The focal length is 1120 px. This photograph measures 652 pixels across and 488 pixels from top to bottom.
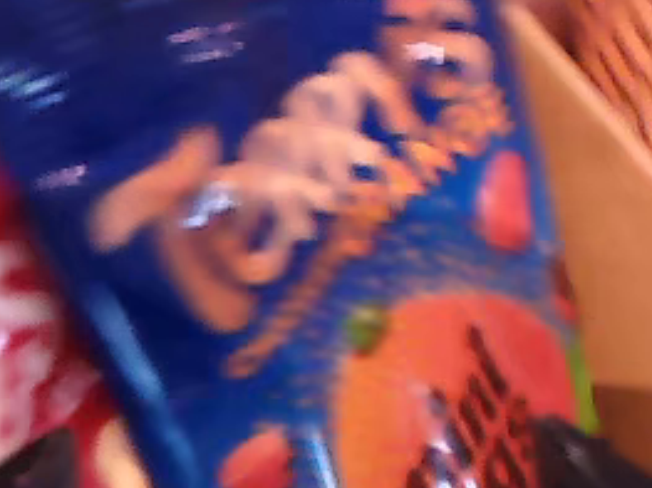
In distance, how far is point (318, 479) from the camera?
0.528 feet

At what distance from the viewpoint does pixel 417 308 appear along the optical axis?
17.3 cm

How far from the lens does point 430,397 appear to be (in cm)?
17.5

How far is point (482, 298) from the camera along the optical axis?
0.184m

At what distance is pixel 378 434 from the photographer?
0.551ft

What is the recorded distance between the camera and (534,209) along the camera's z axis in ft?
0.630

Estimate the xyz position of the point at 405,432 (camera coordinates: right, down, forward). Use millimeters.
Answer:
(12, 29, 171)

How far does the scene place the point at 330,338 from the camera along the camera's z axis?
0.163 meters

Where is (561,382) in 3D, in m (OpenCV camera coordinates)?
(0.042, 0.025, 0.204)

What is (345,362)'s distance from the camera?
0.540 feet

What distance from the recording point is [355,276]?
0.542ft

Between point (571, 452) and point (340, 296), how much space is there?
50 millimetres

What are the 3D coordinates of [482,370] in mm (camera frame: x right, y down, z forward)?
(25, 20, 184)
